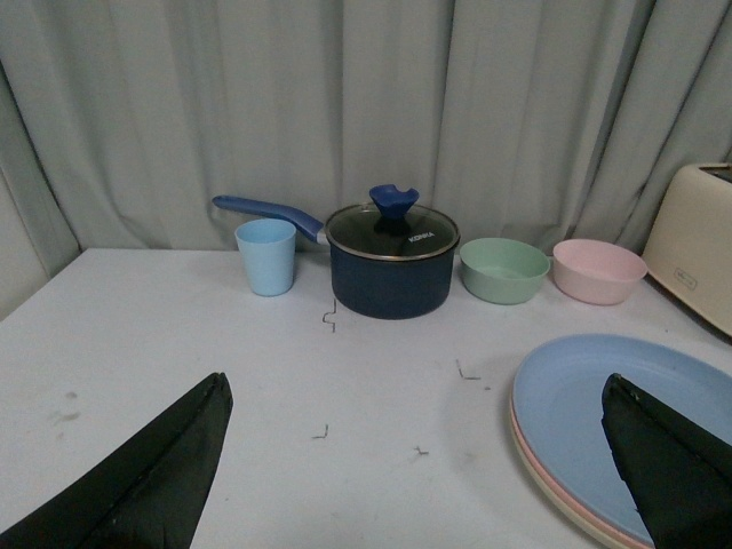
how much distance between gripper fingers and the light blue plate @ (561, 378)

About 40.7 centimetres from the light blue plate @ (561, 378).

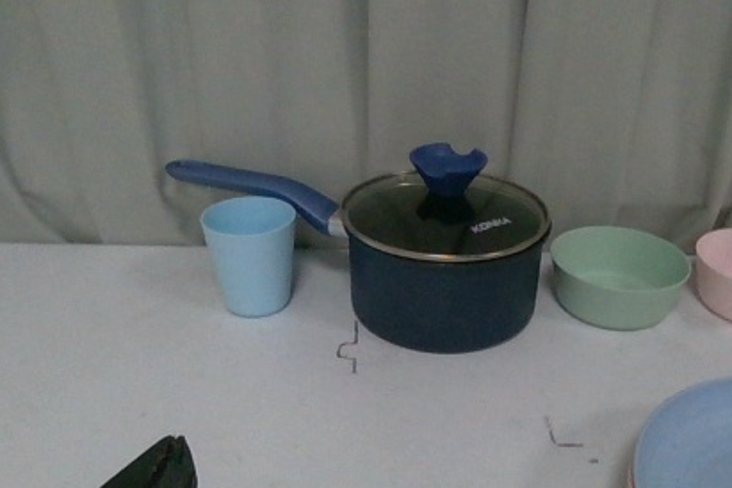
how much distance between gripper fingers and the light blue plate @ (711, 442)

About 41.0 centimetres from the light blue plate @ (711, 442).

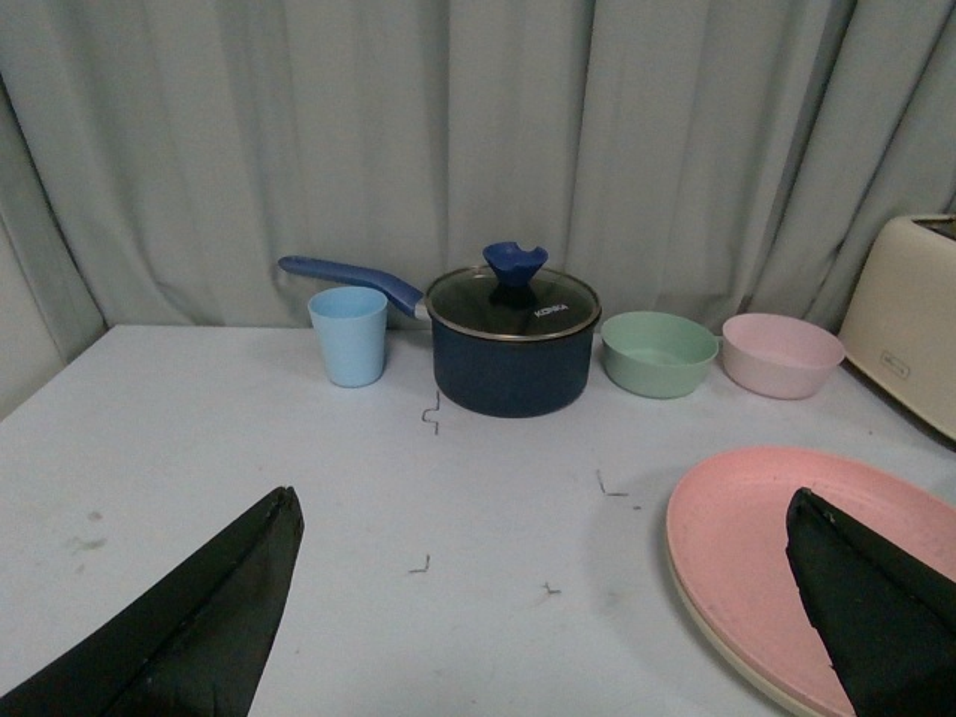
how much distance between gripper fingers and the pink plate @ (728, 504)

About 40.0 centimetres from the pink plate @ (728, 504).

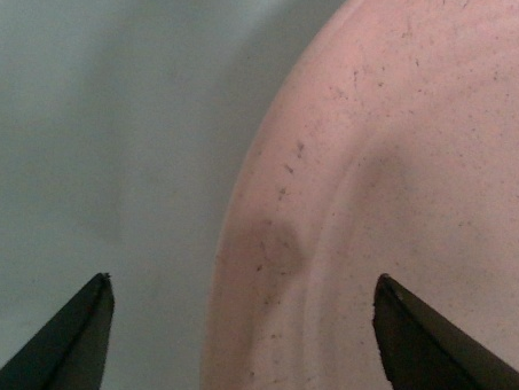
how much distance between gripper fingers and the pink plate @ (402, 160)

About 6.0 centimetres from the pink plate @ (402, 160).

